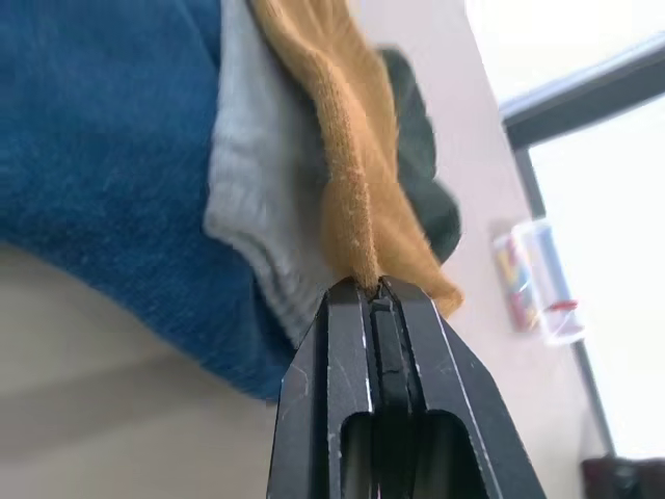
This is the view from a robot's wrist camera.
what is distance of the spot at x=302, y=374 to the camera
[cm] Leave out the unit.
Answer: 6.5
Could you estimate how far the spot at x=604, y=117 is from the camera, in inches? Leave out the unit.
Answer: 23.6
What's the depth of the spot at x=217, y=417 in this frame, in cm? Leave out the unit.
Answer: 11.4
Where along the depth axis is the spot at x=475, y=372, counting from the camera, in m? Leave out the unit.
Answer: 0.065
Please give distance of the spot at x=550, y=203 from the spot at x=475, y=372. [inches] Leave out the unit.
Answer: 27.1
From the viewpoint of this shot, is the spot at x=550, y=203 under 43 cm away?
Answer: No
